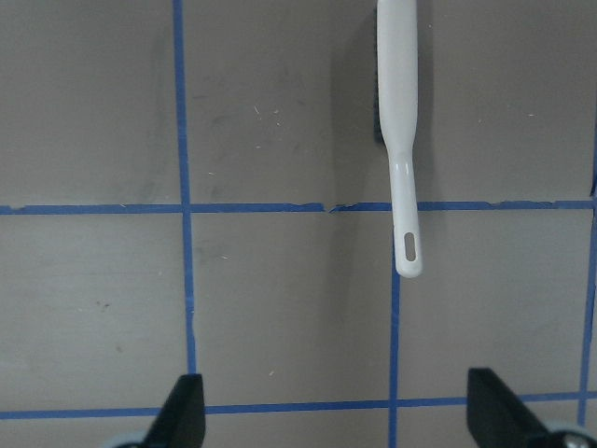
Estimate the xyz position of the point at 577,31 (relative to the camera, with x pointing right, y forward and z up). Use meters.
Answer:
(0.306, 0.474, 0.214)

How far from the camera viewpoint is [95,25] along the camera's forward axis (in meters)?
0.449

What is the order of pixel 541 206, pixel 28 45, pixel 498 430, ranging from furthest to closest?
pixel 541 206, pixel 28 45, pixel 498 430

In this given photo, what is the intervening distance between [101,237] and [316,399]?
1.012ft

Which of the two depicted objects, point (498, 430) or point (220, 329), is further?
point (220, 329)

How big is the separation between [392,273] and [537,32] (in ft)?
1.017

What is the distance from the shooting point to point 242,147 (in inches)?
18.61

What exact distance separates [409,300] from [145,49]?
0.401 m

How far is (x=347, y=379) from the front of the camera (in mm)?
512

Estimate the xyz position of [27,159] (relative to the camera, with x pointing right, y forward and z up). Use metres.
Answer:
(-0.292, 0.462, 0.071)

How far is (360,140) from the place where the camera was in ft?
1.568

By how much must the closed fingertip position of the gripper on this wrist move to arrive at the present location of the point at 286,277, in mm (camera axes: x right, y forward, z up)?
(-27, 333, -2)

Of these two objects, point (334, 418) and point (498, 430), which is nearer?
point (498, 430)

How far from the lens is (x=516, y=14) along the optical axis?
0.468 meters

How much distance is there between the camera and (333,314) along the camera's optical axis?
0.501 metres

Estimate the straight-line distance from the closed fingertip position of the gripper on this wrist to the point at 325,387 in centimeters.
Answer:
37.6

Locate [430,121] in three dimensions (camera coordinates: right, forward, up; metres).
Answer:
(0.144, 0.479, 0.115)

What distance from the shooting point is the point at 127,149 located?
467 mm

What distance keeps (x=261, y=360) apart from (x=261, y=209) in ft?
0.578

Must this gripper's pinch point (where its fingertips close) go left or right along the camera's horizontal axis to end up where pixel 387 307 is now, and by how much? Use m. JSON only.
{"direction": "right", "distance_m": 0.090}

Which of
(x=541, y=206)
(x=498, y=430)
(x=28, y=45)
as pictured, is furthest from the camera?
(x=541, y=206)

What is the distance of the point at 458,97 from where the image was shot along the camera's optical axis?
0.476 metres

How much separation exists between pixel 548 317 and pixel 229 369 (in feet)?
1.259

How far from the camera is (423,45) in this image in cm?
46.7

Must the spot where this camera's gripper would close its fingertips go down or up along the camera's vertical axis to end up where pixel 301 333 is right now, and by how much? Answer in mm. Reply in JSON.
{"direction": "down", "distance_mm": 68}

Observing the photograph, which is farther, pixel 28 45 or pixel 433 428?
pixel 433 428

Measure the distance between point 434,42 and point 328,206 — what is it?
211 mm
